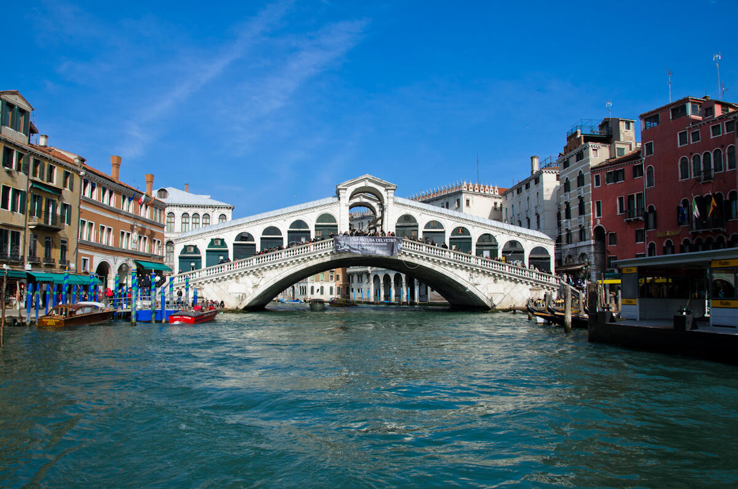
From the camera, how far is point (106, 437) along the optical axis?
6602 millimetres

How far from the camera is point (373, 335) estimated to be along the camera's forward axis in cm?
1847

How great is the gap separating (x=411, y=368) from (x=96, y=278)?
1912cm

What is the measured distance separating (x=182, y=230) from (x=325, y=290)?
25.3 m

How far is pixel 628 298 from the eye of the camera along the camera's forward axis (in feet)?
53.1

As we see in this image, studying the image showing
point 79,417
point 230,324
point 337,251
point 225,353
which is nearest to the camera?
point 79,417

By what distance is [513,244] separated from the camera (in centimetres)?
3450

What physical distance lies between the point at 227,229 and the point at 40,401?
24835 mm

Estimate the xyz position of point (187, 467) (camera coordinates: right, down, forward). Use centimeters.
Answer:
(-189, 232, 566)

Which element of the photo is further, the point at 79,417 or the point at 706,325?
the point at 706,325

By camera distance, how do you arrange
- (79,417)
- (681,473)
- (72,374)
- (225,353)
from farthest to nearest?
1. (225,353)
2. (72,374)
3. (79,417)
4. (681,473)

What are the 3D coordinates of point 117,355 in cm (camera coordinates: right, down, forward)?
(-591, 262, 1278)

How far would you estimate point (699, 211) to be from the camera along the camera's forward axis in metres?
25.4

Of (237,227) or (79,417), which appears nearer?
(79,417)

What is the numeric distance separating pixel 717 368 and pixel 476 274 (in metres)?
17.7

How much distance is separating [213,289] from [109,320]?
559cm

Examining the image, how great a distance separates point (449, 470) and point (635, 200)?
28498 mm

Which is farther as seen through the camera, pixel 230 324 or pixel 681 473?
pixel 230 324

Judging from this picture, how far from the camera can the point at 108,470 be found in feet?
18.2

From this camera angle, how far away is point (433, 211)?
112 ft

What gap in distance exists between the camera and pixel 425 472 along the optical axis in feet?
18.2

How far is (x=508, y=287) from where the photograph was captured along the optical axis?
29.4m

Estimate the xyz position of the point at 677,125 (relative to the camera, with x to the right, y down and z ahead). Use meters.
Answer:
(15.16, -5.86, 26.69)
